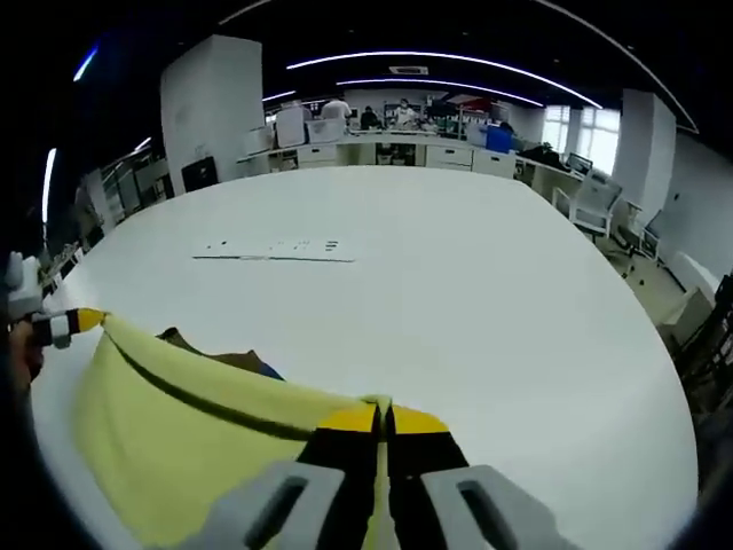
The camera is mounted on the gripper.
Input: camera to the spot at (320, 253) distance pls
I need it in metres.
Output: 0.296 m
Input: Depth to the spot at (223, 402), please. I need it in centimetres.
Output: 12.4 cm
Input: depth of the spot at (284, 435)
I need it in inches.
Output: 4.7 in
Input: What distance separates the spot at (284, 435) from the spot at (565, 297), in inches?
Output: 12.1 in
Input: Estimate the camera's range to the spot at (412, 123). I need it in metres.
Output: 4.304 m
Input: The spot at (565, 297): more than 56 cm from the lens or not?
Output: no
